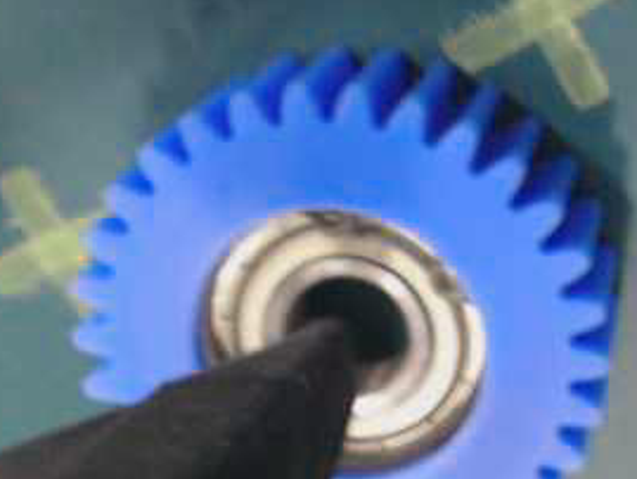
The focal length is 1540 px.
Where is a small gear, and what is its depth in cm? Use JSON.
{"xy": [488, 200], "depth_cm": 16.8}
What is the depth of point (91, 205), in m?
0.193
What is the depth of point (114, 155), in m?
0.190
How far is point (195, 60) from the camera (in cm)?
18.5
